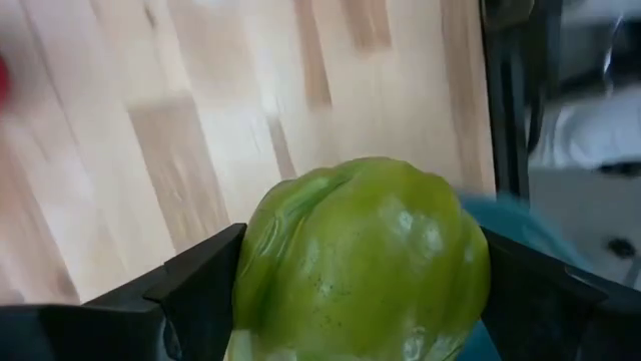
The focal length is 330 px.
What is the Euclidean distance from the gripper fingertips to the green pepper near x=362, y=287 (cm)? 3.7 centimeters.
